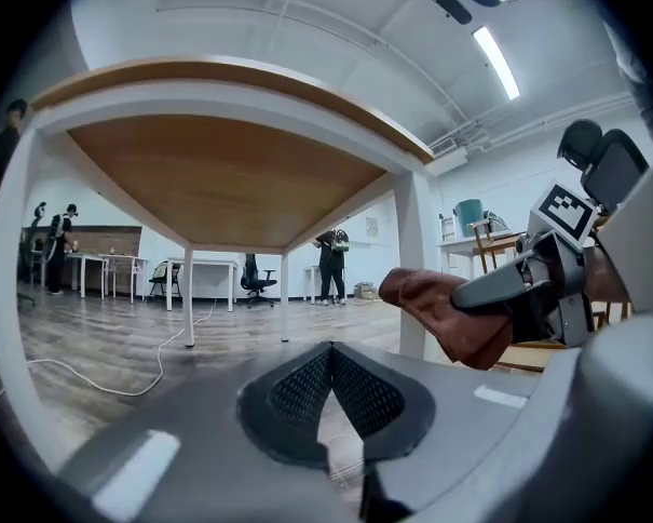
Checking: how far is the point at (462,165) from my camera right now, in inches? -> 105.0
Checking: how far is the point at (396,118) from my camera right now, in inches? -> 93.2
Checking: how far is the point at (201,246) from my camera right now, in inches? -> 39.0
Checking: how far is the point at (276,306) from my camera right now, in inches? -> 107.5
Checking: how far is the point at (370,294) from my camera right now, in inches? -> 149.6
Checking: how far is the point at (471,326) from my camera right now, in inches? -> 4.6
